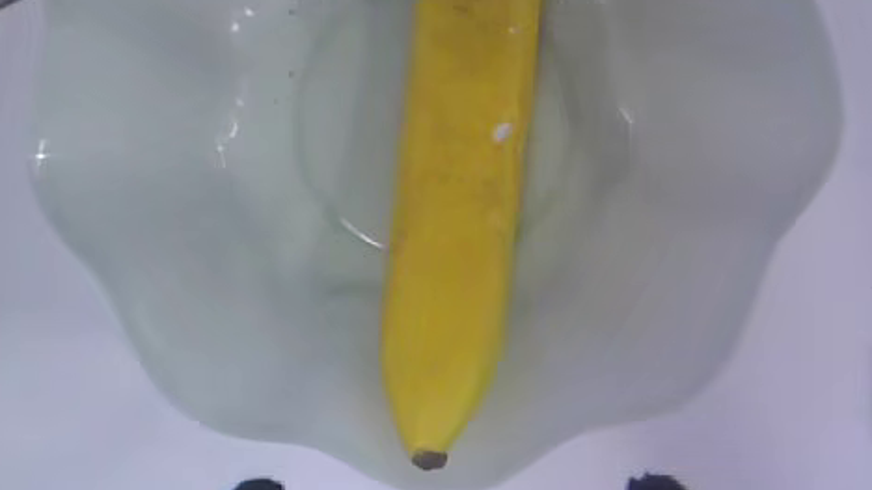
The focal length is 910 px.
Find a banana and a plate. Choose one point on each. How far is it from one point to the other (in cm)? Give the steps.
Banana: at (477, 15), depth ≈ 25.7 cm
Plate: at (220, 97), depth ≈ 29.2 cm
Difference across the image ≈ 8.2 cm
Depth difference = 29.2 - 25.7 = 3.5 cm
Straight-line distance = √(difference across the image² + depth difference²) = √(8.2² + 3.5²) = 8.9 cm
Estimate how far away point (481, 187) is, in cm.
25.5
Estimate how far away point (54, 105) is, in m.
0.261
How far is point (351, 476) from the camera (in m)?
0.298
